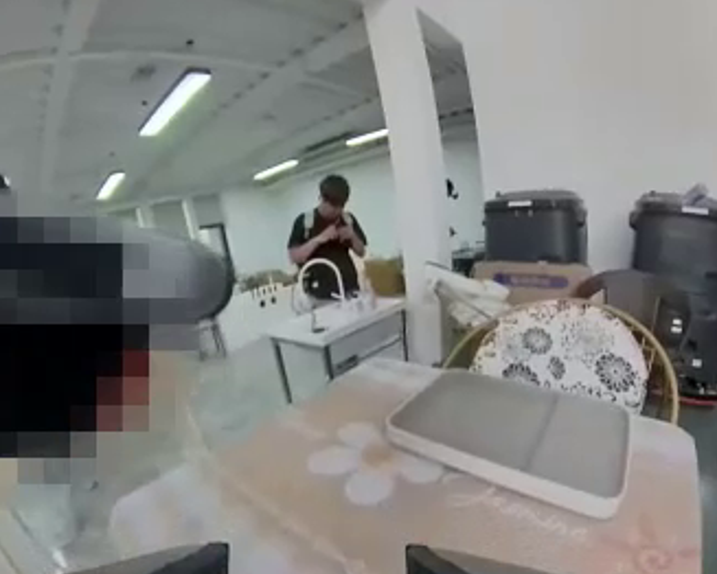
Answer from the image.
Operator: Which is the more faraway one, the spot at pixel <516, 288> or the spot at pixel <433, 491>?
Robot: the spot at pixel <516, 288>
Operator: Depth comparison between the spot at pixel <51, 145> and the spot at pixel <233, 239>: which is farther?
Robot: the spot at pixel <233, 239>
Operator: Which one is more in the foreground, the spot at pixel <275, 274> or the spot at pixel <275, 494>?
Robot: the spot at pixel <275, 494>
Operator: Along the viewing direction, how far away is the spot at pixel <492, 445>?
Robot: 38 cm
